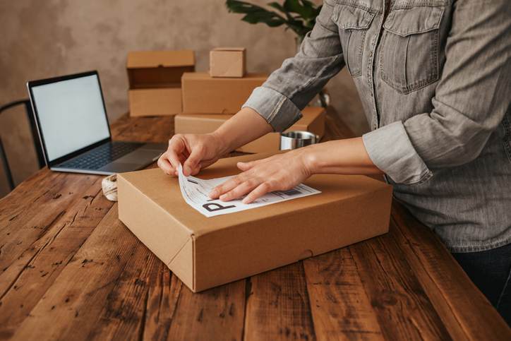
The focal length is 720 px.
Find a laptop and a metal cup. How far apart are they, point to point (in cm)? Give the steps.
Laptop: at (82, 128), depth ≈ 166.3 cm
Metal cup: at (297, 140), depth ≈ 158.3 cm
Gap across the image ≈ 49.0 cm
Depth gap = 166.3 − 158.3 = 8.0 cm
Distance = √(gap across the image² + depth gap²) = √(49.0² + 8.0²) = 49.6 cm
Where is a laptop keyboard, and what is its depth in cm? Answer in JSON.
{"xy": [101, 155], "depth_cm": 164.9}
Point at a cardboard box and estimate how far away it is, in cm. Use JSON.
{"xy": [248, 228], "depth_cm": 111.6}
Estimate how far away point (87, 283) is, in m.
1.12
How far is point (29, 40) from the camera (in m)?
2.38
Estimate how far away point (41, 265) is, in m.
1.16
